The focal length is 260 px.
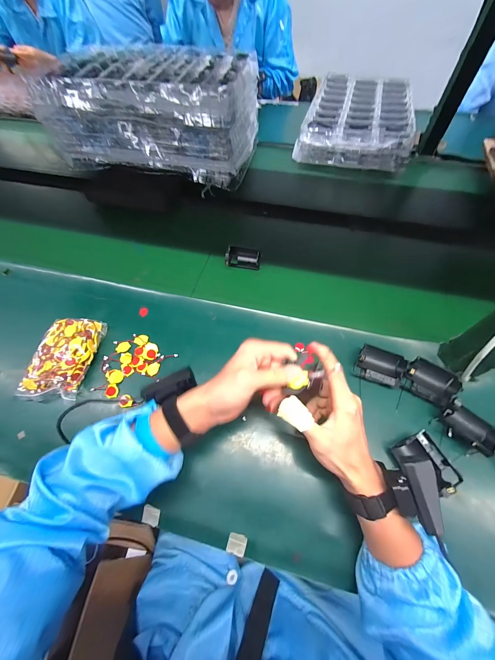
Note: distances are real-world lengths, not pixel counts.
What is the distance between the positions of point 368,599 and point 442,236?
2.283 feet

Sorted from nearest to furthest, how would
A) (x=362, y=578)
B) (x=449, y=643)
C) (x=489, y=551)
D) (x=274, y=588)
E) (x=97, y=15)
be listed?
(x=449, y=643) < (x=362, y=578) < (x=489, y=551) < (x=274, y=588) < (x=97, y=15)

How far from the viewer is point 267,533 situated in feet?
1.095

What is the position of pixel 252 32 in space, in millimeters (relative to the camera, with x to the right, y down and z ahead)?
(18, -1040, 899)

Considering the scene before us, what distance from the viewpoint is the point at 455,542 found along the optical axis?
343 mm

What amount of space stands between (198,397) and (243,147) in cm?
67.9

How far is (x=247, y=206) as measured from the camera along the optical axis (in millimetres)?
741

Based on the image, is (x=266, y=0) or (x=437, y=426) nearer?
(x=437, y=426)

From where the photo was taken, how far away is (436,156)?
0.741m

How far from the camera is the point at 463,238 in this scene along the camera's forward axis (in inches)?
22.80

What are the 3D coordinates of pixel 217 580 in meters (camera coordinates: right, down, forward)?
(-0.050, 0.421, 0.432)

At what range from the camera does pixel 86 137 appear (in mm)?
647

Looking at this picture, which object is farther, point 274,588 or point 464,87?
point 464,87

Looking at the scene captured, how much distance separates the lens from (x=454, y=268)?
61.0 centimetres

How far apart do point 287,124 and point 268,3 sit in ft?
1.068

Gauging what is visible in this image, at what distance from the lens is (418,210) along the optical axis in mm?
815

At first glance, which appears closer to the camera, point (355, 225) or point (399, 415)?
point (399, 415)

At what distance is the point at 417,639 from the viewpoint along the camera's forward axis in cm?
24.6

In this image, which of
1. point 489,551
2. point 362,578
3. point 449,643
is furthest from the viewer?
point 489,551

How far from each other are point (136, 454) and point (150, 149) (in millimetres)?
683

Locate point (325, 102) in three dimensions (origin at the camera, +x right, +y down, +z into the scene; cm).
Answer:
(25.0, -72.7, 82.3)

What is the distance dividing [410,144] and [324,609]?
3.323ft

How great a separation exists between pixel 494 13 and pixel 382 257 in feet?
1.636
